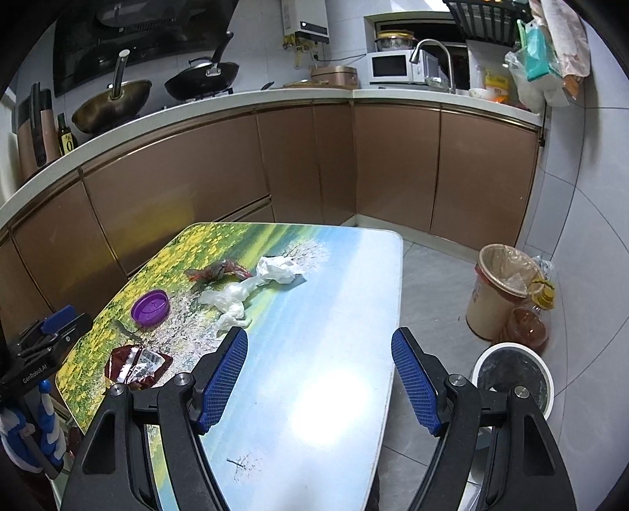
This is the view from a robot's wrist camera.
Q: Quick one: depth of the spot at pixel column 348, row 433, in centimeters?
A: 20.7 cm
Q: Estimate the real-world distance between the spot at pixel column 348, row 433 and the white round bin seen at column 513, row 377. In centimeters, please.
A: 55.6 cm
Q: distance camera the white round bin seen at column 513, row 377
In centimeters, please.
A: 44.3 cm
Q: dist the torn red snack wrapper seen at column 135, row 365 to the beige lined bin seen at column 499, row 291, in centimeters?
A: 89.7 cm
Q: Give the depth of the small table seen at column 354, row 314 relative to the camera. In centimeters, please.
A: 33.7 cm
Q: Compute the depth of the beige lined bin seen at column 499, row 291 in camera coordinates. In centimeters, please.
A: 59.9 cm
